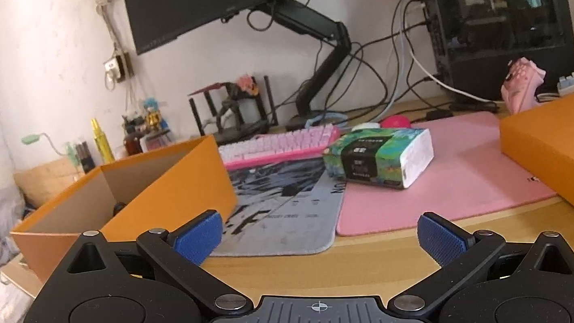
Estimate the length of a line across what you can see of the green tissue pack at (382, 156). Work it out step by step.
Actual size ≈ 15.1 cm
Opposite edges: (325, 150), (430, 161)
Apparent size = sqrt((430 - 325)^2 + (161 - 150)^2) = 106 px
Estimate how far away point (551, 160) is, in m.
0.258
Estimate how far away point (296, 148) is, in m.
0.595
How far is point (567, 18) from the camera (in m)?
0.492
